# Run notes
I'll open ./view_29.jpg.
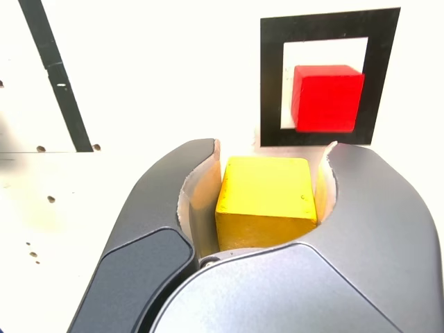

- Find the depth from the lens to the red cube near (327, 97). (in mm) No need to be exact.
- approx. 184 mm
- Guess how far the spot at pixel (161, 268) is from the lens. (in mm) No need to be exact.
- approx. 64 mm
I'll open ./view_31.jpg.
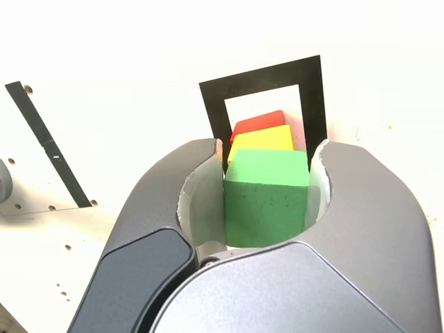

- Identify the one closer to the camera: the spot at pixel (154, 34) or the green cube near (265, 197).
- the green cube near (265, 197)
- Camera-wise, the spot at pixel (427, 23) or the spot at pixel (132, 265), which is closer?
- the spot at pixel (132, 265)
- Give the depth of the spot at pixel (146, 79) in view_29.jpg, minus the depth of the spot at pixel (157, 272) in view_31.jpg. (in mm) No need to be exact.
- 170 mm
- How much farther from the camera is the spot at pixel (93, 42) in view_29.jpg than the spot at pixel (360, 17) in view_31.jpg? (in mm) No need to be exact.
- 38 mm
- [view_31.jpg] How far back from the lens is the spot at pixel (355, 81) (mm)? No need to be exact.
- approx. 205 mm
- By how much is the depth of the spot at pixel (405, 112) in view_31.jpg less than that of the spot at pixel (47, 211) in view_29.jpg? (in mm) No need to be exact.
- 119 mm
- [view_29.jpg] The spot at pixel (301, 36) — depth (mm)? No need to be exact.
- approx. 204 mm
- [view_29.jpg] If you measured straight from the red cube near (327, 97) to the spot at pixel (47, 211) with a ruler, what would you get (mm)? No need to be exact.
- approx. 336 mm
